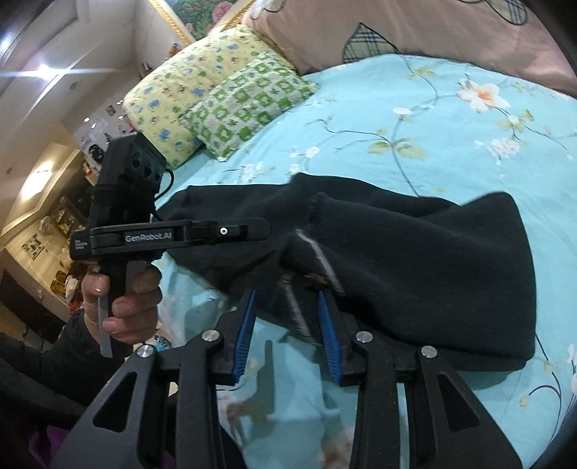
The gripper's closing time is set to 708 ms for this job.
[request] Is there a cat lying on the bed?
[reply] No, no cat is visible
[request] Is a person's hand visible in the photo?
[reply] Yes, on the left
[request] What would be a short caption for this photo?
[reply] Dark clothing on a floral bed
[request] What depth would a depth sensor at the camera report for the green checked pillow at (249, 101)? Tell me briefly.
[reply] Roughly 493 mm.
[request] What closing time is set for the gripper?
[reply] The gripper's closing time is set to 708 ms.
